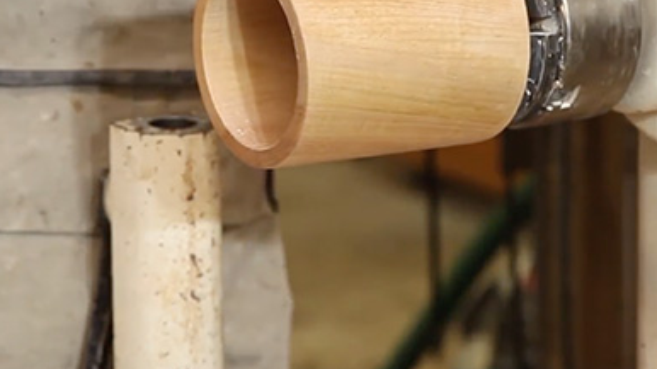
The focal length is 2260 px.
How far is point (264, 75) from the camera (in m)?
1.21
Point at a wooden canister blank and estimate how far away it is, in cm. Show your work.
Position in the image: (361, 41)
Edge pixels: (198, 68), (525, 17)
Size in pixels = √((525 − 198)² + (68 − 17)²) = 331 px
Physical size ≈ 17.0 cm
Distance = focal length × physical size ÷ size in pixels = 2260 × 17.0 ÷ 331 = 116.1 cm
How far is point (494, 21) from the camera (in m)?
1.17
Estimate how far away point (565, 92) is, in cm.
124.3
